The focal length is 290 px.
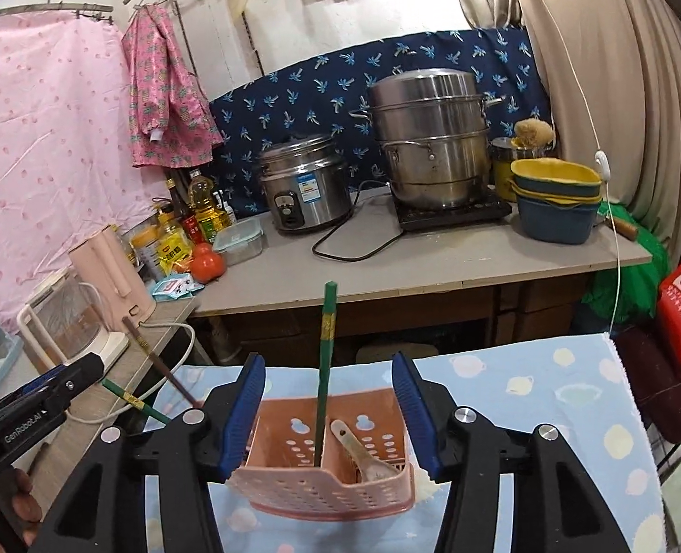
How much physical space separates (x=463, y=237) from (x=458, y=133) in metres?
0.232

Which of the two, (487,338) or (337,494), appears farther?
(487,338)

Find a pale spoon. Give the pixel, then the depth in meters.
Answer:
(355, 447), 0.222 meters

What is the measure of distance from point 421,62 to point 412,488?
41.64 inches

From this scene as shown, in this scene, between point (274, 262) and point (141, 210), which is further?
point (141, 210)

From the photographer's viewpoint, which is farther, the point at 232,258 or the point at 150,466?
the point at 232,258

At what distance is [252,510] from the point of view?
25.1cm

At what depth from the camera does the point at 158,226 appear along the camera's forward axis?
0.788 meters

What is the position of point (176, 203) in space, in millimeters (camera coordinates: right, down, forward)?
(-569, -260, 896)

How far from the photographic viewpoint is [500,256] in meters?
0.526

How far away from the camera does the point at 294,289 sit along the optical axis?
600mm

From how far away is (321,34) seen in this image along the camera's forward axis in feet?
2.693

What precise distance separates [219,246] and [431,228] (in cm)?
55.6

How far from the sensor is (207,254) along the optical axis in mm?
726

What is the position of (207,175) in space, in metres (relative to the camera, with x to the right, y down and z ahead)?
(-0.555, -0.431, 1.102)

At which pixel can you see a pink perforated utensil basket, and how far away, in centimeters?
(327,481), 16.8 centimeters

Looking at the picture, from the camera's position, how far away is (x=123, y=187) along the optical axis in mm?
813

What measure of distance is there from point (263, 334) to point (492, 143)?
852 mm

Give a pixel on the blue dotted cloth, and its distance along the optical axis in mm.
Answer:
(541, 395), 285 mm

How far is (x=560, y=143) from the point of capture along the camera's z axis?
66.8cm
